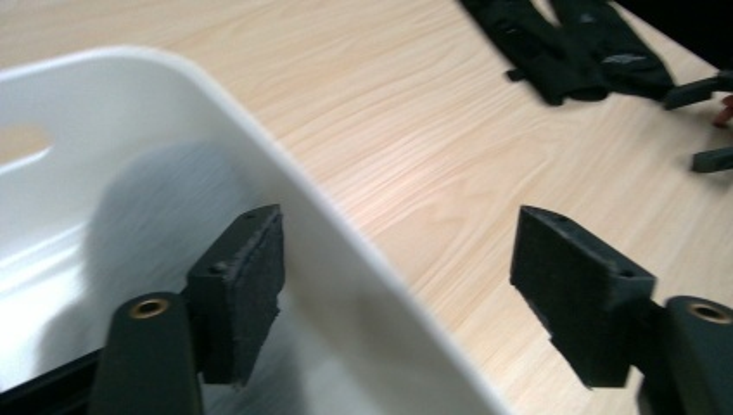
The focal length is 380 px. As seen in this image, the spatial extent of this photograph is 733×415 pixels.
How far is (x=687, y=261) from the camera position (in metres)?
0.294

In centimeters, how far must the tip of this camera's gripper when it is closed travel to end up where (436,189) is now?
17.3

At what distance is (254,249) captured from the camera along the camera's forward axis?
80 millimetres

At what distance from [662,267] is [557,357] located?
0.428ft

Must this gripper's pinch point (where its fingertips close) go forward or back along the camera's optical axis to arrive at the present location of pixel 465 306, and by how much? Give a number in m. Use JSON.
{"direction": "forward", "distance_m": 0.123}

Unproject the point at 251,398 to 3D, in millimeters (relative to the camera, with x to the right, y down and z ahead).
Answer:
(-59, 97, 190)

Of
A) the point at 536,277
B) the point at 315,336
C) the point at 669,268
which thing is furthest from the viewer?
the point at 669,268

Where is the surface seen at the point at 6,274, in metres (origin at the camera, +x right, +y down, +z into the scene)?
(-0.187, 0.034, 0.193)

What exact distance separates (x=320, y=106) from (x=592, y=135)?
0.837 ft

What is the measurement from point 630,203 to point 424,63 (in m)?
0.219

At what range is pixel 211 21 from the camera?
326 millimetres

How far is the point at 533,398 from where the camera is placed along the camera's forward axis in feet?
0.710

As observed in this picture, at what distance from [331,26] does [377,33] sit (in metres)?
0.046

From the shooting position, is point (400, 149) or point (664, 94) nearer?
point (400, 149)

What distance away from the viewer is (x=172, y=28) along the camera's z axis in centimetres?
31.2

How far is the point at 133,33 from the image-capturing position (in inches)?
11.83

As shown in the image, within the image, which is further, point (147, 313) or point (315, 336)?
point (315, 336)

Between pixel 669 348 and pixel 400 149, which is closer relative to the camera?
pixel 669 348

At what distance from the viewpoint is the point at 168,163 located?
204 millimetres

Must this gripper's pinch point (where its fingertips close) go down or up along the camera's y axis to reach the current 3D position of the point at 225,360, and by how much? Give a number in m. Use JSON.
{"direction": "down", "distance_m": 0.021}

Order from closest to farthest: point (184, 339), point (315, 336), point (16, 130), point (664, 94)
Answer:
1. point (184, 339)
2. point (315, 336)
3. point (16, 130)
4. point (664, 94)

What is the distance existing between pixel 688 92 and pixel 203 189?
0.463 meters

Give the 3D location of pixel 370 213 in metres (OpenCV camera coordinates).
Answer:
(0.003, 0.004, 0.258)

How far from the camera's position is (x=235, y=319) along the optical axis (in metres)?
0.070

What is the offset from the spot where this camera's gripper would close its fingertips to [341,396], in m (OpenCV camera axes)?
(-0.023, 0.093, 0.085)

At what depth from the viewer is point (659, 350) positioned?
2.50 inches

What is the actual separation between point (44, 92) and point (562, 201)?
1.079 feet
